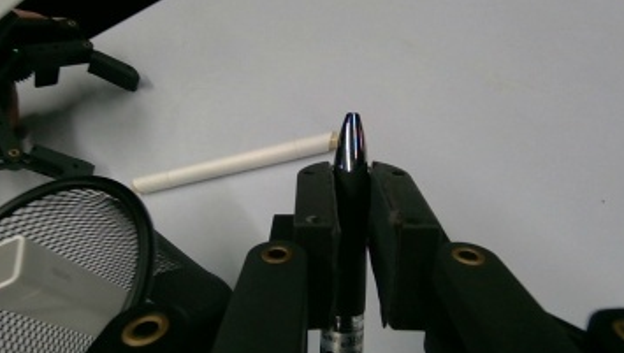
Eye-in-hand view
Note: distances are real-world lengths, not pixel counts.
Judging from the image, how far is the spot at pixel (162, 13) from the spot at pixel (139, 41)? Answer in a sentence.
The estimated distance from the spot at pixel (139, 41) to the spot at pixel (162, 13) is 1.9 in.
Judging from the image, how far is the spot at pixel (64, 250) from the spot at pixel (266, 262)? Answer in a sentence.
The estimated distance from the spot at pixel (266, 262) to the spot at pixel (64, 250) is 5.6 in.
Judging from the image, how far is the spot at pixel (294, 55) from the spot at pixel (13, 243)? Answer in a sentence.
The estimated distance from the spot at pixel (13, 243) to the spot at pixel (294, 55) is 9.4 in.
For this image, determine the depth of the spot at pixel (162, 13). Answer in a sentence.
In camera coordinates, the spot at pixel (162, 13) has a depth of 16.1 in.
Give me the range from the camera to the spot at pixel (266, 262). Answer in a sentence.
From the viewpoint of this photo, the spot at pixel (266, 262) is 2.7 in away.
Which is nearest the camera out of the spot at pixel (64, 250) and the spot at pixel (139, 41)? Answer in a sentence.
Checking the spot at pixel (64, 250) against the spot at pixel (139, 41), the one with less depth is the spot at pixel (64, 250).
